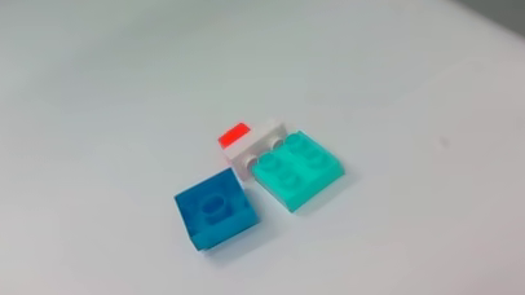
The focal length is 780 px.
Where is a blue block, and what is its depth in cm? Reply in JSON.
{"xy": [217, 215], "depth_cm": 35.7}
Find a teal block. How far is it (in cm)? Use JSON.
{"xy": [300, 172], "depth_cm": 35.9}
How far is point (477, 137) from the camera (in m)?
0.343
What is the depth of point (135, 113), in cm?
47.2
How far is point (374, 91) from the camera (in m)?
0.395
